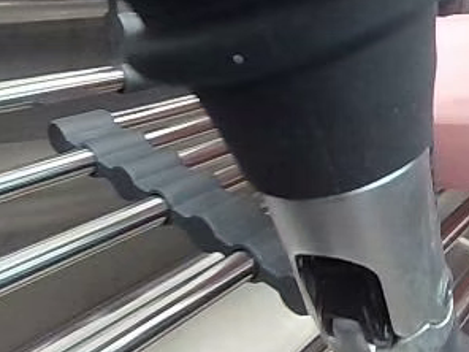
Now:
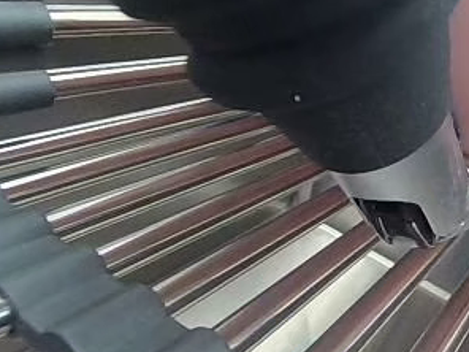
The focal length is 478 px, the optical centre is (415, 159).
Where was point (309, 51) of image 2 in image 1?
on the gripper
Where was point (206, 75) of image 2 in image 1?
on the gripper
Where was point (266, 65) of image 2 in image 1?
on the gripper
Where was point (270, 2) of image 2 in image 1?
on the gripper
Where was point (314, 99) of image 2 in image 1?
on the gripper
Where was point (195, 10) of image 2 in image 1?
on the gripper
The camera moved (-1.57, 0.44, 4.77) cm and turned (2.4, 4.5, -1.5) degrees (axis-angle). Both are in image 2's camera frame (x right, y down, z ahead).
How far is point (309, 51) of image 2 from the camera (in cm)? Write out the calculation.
Same point in image 1: it moves with the camera, so can't triangulate
Estimated depth ≈ 4.8 cm
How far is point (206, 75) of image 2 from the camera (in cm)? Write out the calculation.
Same point in image 1: it moves with the camera, so can't triangulate
Estimated depth ≈ 5.0 cm
